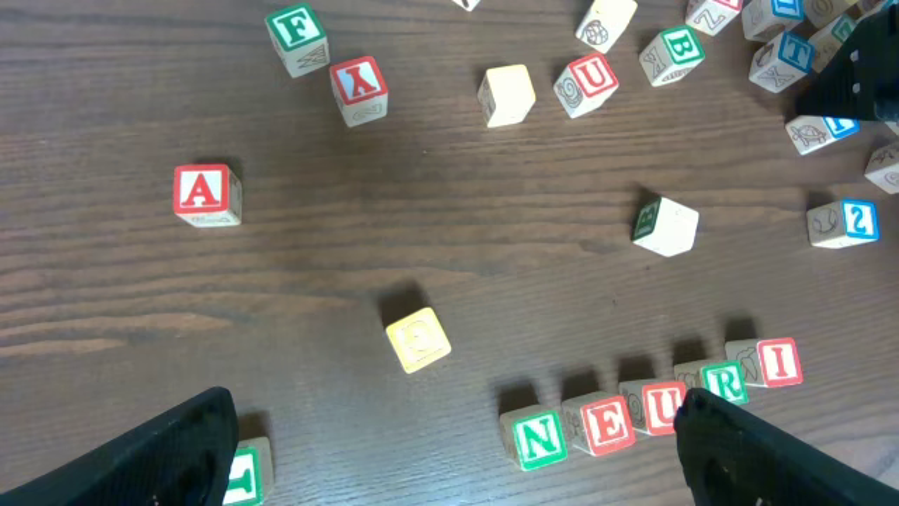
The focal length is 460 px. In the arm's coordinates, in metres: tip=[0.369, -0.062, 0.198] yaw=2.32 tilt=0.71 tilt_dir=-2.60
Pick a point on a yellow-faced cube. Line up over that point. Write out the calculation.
Yellow-faced cube: pixel (419, 342)
Spot straight below the gripper: (392, 380)
Error right in the picture ~ 0.012 m
Error up in the picture ~ 0.023 m
Picture right, in the arm's axes = (cos(yaw), sin(yaw)) = (cos(2.32), sin(2.32)) = (-0.681, 0.732)
Picture up, in the arm's axes = (-sin(yaw), cos(yaw)) = (-0.732, -0.681)
Move = error right * picture right + error up * picture up = 0.012 * (-0.681, 0.732) + 0.023 * (-0.732, -0.681) = (-0.025, -0.007) m
New position = tip + move = (0.369, -0.062) + (-0.025, -0.007) = (0.344, -0.069) m
Distance to move = sqrt((-0.025)**2 + (-0.007)**2) = 0.026 m
Lined up before moving (within 0.02 m)? 0.026 >= 0.02, so no
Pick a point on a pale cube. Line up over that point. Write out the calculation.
Pale cube: pixel (585, 86)
Spot straight below the gripper: (392, 380)
Error right in the picture ~ 0.125 m
Error up in the picture ~ 0.205 m
Picture right, in the arm's axes = (cos(yaw), sin(yaw)) = (cos(2.32), sin(2.32)) = (-0.681, 0.732)
Picture up, in the arm's axes = (-sin(yaw), cos(yaw)) = (-0.732, -0.681)
Move = error right * picture right + error up * picture up = 0.125 * (-0.681, 0.732) + 0.205 * (-0.732, -0.681) = (-0.235, -0.048) m
New position = tip + move = (0.369, -0.062) + (-0.235, -0.048) = (0.134, -0.110) m
Distance to move = sqrt((-0.235)**2 + (-0.048)**2) = 0.240 m
Lined up before moving (within 0.02 m)? 0.240 >= 0.02, so no
